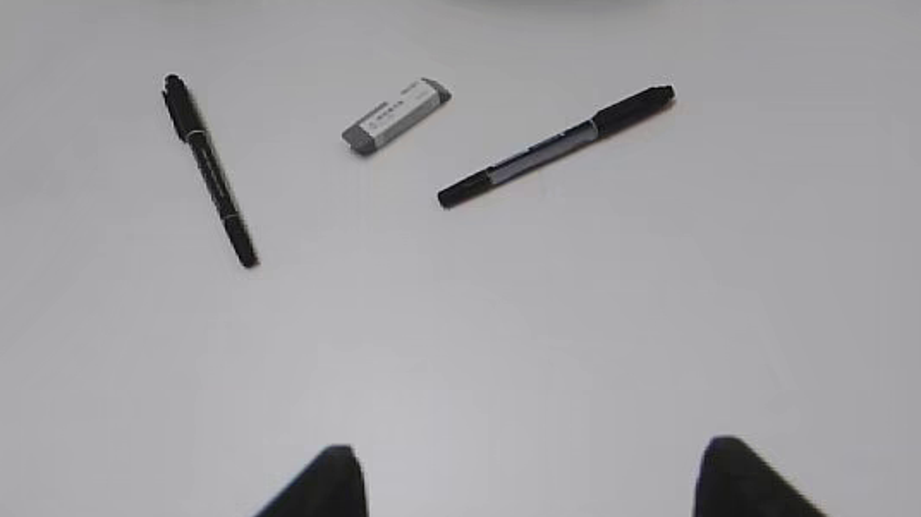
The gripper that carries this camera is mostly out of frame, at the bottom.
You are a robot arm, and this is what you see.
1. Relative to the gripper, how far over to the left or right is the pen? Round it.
Right 0.02 m.
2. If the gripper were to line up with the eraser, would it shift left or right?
Left.
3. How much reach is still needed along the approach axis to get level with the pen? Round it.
0.33 m.
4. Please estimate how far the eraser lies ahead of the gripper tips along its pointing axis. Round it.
0.35 m.
